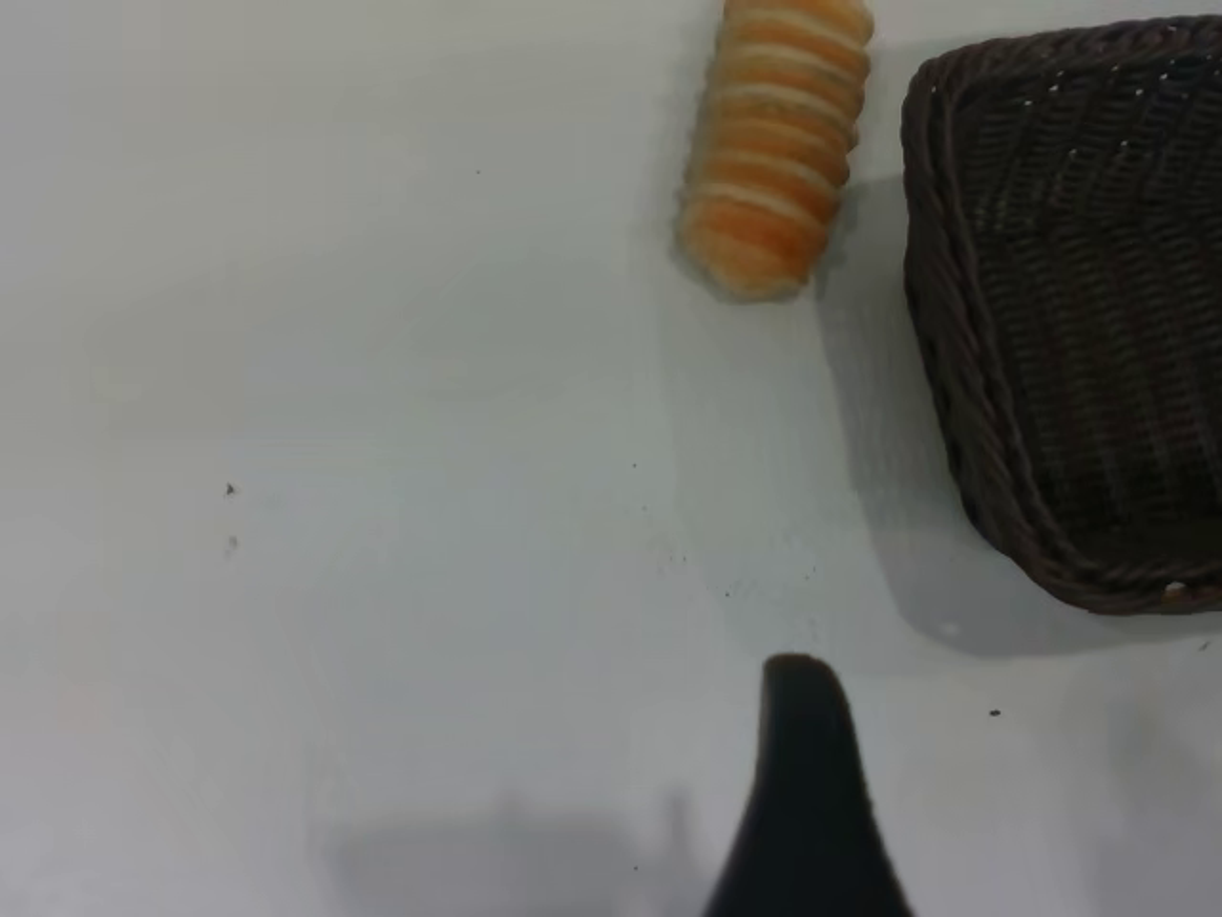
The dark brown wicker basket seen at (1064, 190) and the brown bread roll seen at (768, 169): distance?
119 mm.
